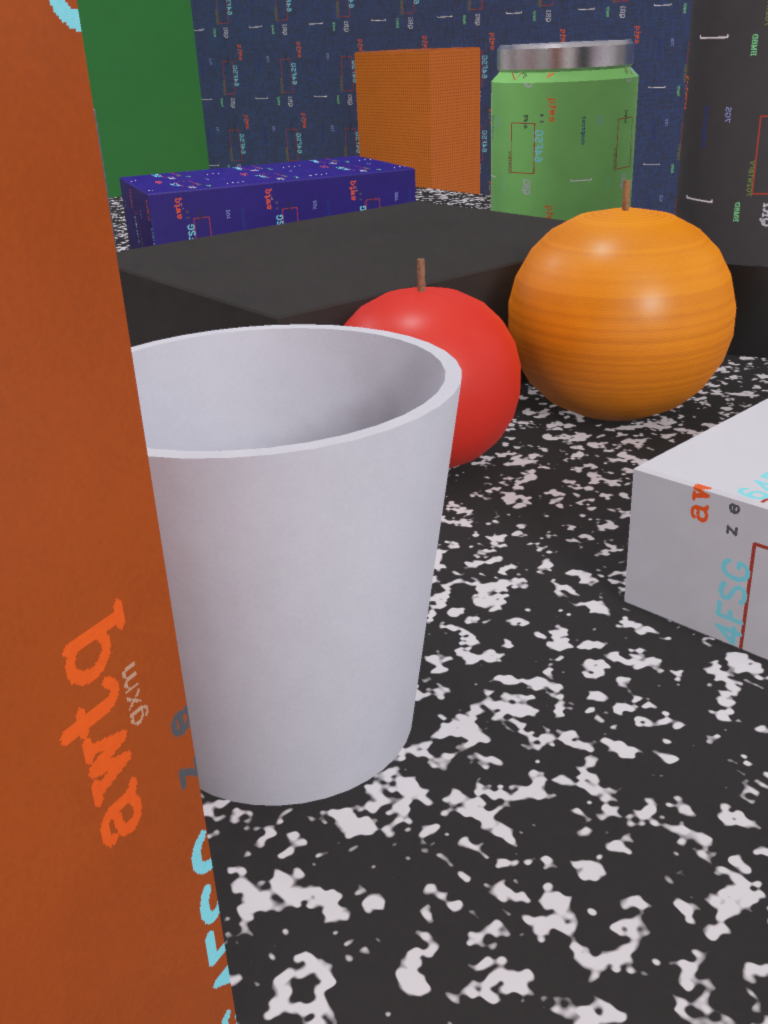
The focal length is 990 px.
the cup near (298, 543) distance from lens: 6.4 inches
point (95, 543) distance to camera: 4.2 inches
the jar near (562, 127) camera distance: 23.1 inches
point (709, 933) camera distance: 6.4 inches
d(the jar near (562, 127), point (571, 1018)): 21.1 inches
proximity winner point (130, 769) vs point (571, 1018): point (130, 769)
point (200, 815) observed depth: 5.2 inches
